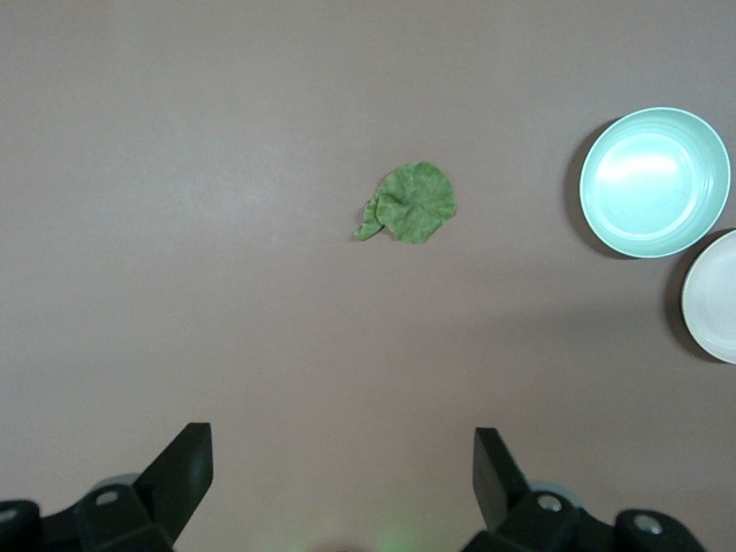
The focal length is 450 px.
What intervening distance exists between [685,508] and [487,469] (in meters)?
0.772

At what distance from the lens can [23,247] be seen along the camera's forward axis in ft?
2.159

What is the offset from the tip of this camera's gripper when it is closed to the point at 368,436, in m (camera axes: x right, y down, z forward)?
(0.006, 0.177, 0.520)

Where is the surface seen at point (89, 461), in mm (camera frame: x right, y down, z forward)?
(-452, 289, 706)

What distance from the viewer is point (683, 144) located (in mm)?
599

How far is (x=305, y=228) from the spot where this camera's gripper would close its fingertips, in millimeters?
504

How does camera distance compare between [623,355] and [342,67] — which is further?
[623,355]

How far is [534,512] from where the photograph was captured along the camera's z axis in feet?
0.338

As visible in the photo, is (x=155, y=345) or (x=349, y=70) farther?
(x=155, y=345)

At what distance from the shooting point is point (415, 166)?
618 mm

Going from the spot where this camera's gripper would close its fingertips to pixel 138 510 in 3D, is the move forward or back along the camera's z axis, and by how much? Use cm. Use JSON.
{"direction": "back", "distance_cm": 6.0}

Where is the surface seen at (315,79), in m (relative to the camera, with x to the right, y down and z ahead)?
(-0.077, -0.277, 0.611)

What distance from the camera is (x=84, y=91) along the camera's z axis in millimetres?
622

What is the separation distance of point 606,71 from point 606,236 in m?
0.222

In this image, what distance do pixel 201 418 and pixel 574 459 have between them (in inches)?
22.76

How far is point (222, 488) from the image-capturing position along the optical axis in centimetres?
70.5

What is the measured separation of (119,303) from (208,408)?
21.0 cm

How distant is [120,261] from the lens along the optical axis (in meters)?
0.657

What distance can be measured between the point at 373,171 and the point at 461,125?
0.137m

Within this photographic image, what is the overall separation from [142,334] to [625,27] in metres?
0.808

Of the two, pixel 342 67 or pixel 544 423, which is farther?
pixel 544 423

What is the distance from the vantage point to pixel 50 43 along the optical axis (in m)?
0.614

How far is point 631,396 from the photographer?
662 mm

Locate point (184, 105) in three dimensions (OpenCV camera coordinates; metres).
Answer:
(-0.262, -0.246, 0.621)

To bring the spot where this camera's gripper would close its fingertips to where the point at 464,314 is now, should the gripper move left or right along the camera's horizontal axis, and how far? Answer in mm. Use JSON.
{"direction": "right", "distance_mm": 145}
